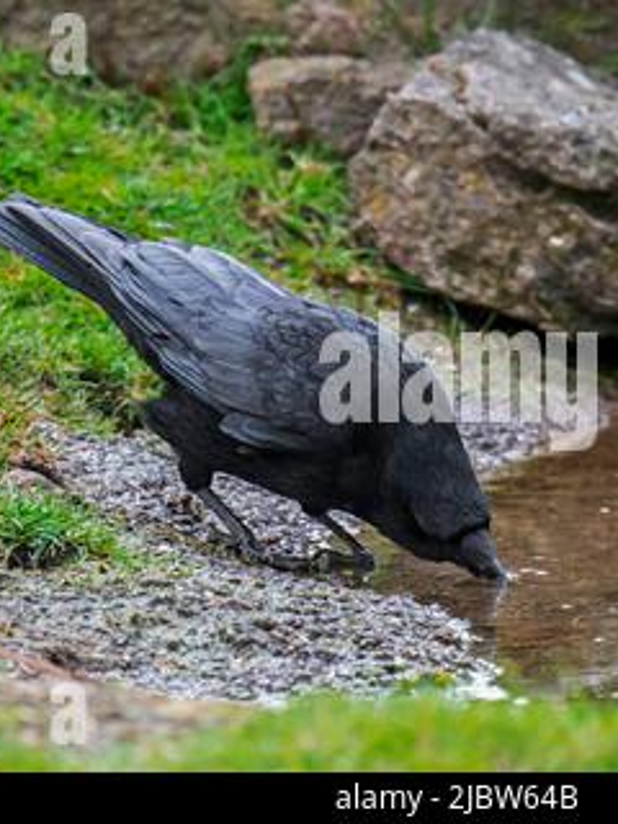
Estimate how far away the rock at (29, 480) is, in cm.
750.8
